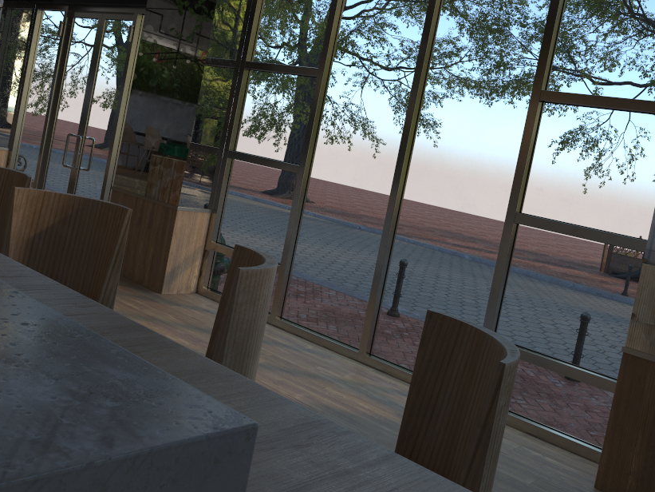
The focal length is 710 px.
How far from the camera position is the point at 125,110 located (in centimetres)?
762

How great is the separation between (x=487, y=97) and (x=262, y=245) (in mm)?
2398

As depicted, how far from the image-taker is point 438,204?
502 cm

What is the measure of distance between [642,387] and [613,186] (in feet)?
4.04

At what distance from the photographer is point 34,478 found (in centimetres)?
54

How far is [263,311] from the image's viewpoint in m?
2.12

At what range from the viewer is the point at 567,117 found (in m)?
4.40

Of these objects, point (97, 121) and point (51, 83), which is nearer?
point (97, 121)

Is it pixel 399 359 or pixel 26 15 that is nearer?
pixel 399 359

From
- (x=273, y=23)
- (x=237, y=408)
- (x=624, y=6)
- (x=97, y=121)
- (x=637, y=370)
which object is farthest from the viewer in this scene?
(x=97, y=121)

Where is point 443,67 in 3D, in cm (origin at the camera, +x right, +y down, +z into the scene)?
(84, -129, 503)

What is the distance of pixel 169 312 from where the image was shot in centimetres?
578

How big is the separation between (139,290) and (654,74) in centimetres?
447

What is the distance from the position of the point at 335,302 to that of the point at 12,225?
3144 mm

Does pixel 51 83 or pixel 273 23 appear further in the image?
pixel 51 83

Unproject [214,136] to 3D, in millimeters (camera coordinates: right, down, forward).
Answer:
(-1011, -982, 6358)

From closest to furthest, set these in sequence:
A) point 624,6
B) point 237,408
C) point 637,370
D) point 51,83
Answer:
1. point 237,408
2. point 637,370
3. point 624,6
4. point 51,83

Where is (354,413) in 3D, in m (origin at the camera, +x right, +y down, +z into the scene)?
(0.17, 0.99, 4.29)

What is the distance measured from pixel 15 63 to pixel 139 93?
313cm

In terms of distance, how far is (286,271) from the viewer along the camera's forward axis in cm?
592

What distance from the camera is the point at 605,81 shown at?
4.24m

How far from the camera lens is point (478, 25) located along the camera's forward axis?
484 cm

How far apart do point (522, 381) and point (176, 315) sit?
107 inches
